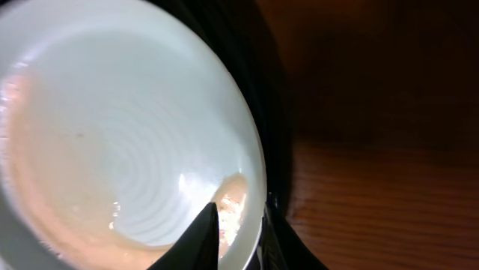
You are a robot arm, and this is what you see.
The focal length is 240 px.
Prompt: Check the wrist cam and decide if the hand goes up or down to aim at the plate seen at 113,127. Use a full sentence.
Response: The gripper, to aim squarely at the plate seen at 113,127, must move in the image up.

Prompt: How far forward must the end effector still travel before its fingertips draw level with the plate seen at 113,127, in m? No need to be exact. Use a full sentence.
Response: Only counting the approach direction, the plate seen at 113,127 is forward of the fingertip plane by 0.07 metres.

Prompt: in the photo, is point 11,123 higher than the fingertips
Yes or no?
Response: Yes.

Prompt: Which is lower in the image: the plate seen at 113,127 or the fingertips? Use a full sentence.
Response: The fingertips are lower in the image.

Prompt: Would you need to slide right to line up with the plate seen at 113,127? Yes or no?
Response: no

